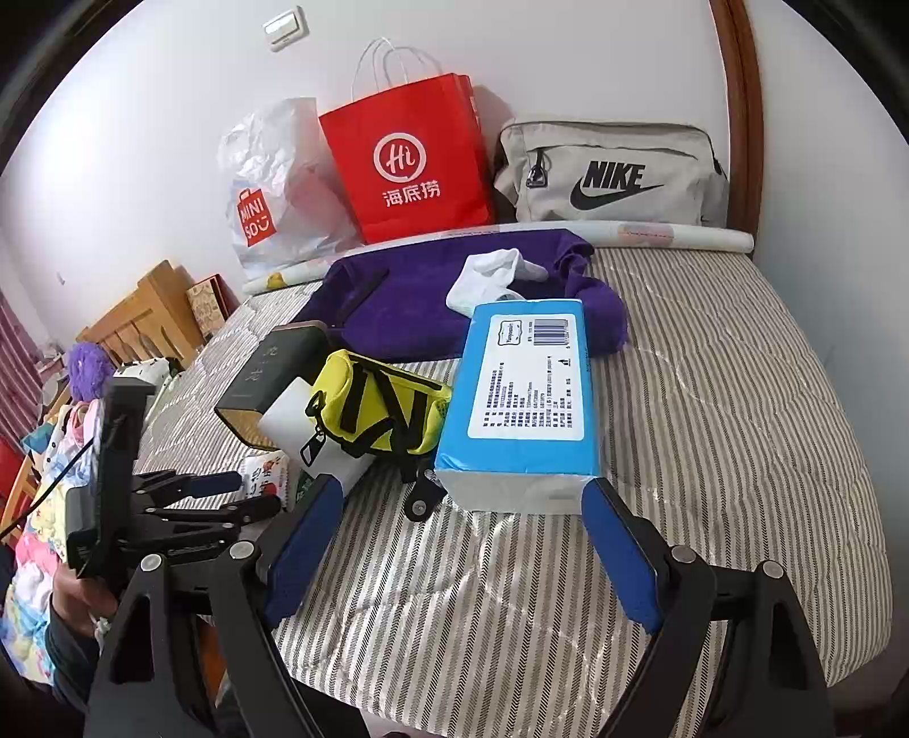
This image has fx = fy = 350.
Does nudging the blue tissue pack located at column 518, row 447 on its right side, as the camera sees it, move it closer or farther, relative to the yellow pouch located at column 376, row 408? closer
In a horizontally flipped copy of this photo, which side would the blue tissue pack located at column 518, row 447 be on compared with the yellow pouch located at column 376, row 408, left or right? left
